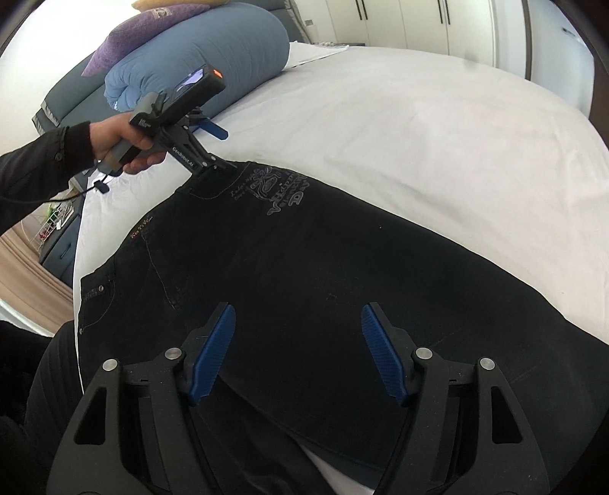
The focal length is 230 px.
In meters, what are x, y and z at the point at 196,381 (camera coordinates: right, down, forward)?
(-0.034, 0.044, 0.063)

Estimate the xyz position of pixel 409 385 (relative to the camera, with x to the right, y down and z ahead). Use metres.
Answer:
(0.036, 0.045, 0.061)

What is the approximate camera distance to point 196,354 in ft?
0.242

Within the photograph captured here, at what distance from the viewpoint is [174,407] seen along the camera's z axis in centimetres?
4.7

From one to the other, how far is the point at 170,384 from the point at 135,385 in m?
0.018

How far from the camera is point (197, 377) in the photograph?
0.064 meters

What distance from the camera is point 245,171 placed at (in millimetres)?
336

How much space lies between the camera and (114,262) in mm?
324

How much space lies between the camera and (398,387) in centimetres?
6.4

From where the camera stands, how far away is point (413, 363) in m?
0.070

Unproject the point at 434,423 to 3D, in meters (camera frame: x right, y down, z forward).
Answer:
(0.035, 0.046, 0.040)

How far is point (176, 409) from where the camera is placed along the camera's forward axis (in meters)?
0.046

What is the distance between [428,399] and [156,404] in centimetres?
7.8

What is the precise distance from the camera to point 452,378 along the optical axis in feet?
0.199
